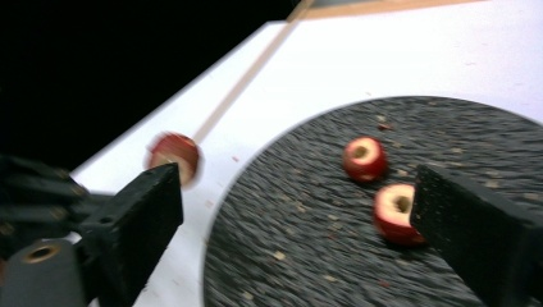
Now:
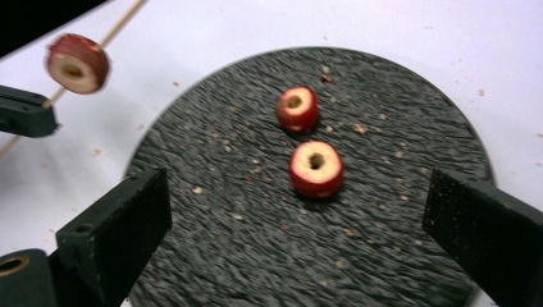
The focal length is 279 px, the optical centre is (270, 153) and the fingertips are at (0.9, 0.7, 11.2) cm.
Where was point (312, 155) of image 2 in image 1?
[397, 198]
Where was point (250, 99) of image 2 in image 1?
[311, 159]
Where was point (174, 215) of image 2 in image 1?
[261, 285]
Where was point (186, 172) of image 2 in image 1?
[263, 238]
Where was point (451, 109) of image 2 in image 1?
[536, 128]
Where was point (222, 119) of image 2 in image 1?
[289, 182]
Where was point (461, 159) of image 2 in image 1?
out of view
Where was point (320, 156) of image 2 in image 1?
[406, 198]
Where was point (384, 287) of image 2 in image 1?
out of view
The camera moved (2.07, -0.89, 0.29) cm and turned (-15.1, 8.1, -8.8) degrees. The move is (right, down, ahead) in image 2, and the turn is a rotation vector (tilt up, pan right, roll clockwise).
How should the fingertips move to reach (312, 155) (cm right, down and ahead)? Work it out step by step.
Match in image 1: (397, 198)
Lens distortion: small
Corrected for the turn = (397, 198) rotated by (15.1, -8.1, 8.8) degrees = (348, 139)
Disparity in x = 348 - 312 = 36 px
Pixels from centre = 348 - 270 = 78 px
Depth = (focal length * move right - pixels from centre * move ahead) / disparity = (279 * 2.07 - 78 * 0.29) / 36 = (577.53 - 22.62) / 36 = 554.91 / 36 = 15.4 cm
Right of the camera = (x - centre x) * depth / focal length = (312 - 270) * 15.4 / 279 = 2.3 cm
Down from the camera = (y - centre y) * depth / focal length = (155 - 153) * 15.4 / 279 = 0.1 cm
From the fingertips = (right, down, depth) - fingertips = (2.3, 0.1, 15.4) - (0.9, 0.7, 11.2) = (1.4, -0.6, 4.2) cm
If I closed now, would that point be between the fingertips? no
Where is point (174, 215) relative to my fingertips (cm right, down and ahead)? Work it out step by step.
Match in image 1: (261, 285)
Lens distortion: small
Corrected for the turn = (261, 285) rotated by (15.1, -8.1, 8.8) degrees = (210, 199)
Disparity in x = 210 - 174 = 36 px
Pixels from centre = 210 - 270 = -60 px
Depth = (focal length * move right - pixels from centre * move ahead) / disparity = (279 * 2.07 - (-60) * 0.29) / 36 = (577.53 - (-17.4)) / 36 = 594.93 / 36 = 16.5 cm
Right of the camera = (x - centre x) * depth / focal length = (174 - 270) * 16.5 / 279 = -5.7 cm
Down from the camera = (y - centre y) * depth / focal length = (215 - 153) * 16.5 / 279 = 3.7 cm
From the fingertips = (right, down, depth) - fingertips = (-5.7, 3.7, 16.5) - (0.9, 0.7, 11.2) = (-6.6, 3.0, 5.3) cm
If I closed now, would that point be between the fingertips? no
